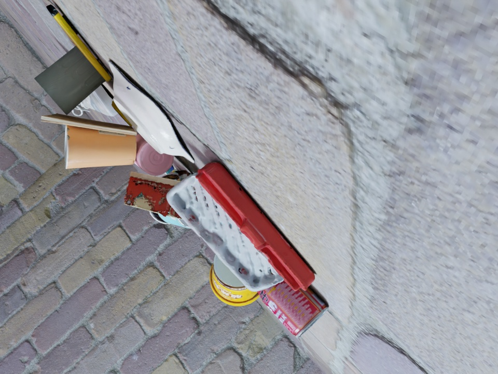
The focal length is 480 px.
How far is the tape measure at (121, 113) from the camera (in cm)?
88.1
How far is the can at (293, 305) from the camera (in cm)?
72.0
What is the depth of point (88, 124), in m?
0.841
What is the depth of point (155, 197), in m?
0.795
